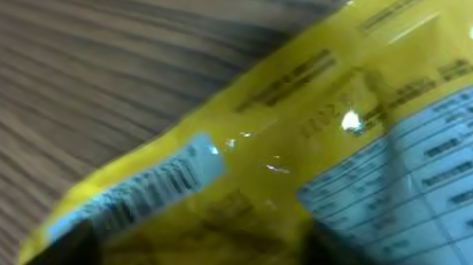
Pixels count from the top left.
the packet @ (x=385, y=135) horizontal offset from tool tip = Right 0.041 meters
